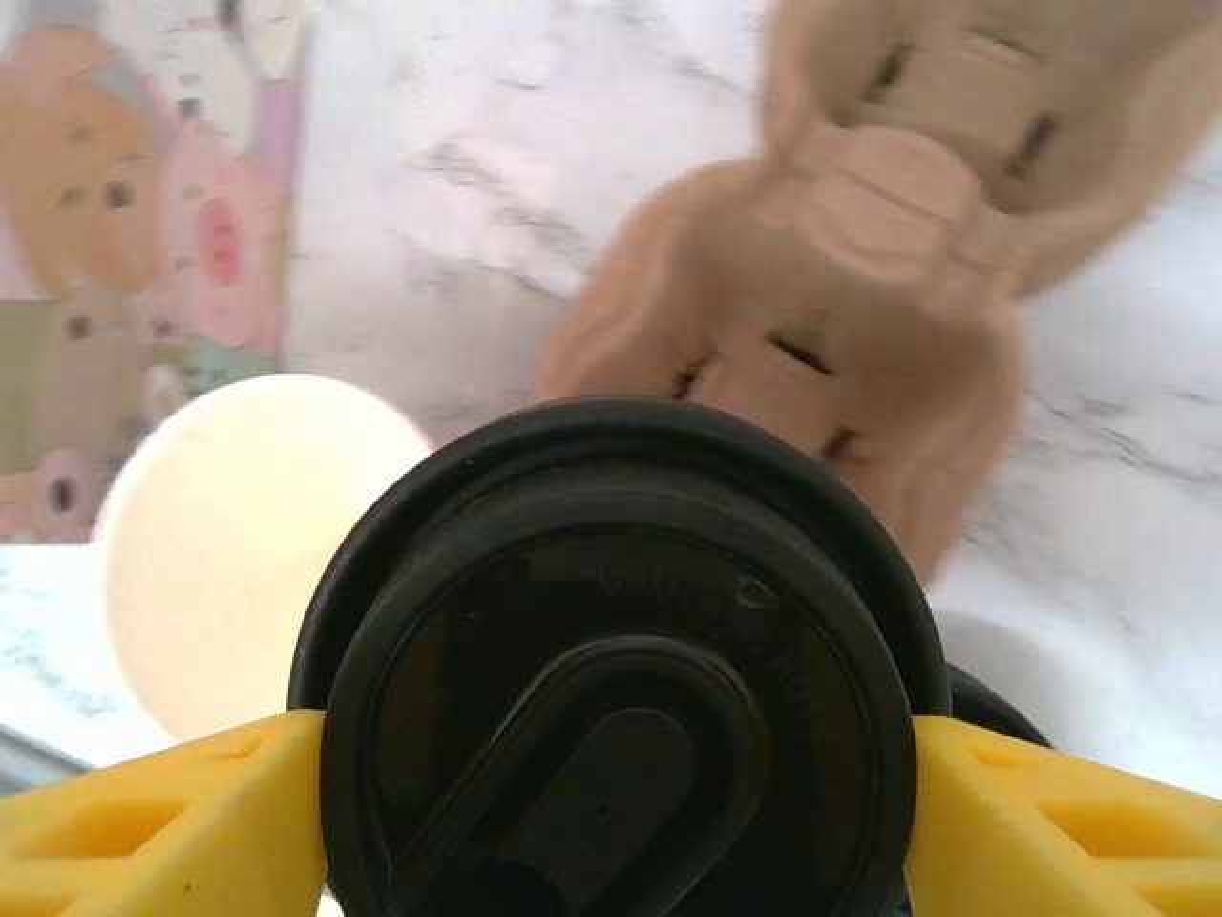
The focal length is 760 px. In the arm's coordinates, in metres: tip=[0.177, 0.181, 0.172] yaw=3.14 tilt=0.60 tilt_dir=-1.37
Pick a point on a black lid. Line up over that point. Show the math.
Black lid: pixel (621, 575)
Where the gripper would land: (614, 750)
Error right in the image ~ 0.002 m
Error up in the image ~ 0.022 m
Image right, in the arm's axes = (cos(yaw), sin(yaw)) = (cos(3.14), sin(3.14)) = (-1.000, 0.002)
Image up, in the arm's axes = (-sin(yaw), cos(yaw)) = (-0.002, -1.000)
Move = error right * image right + error up * image up = 0.002 * (-1.000, 0.002) + 0.022 * (-0.002, -1.000) = (-0.002, -0.022) m
Goal = tip + move = (0.177, 0.181) + (-0.002, -0.022) = (0.175, 0.159) m
Length of the move = sqrt((-0.002)**2 + (-0.022)**2) = 0.022 m
Lined up before moving (within 0.02 m)? 0.022 >= 0.02, so no
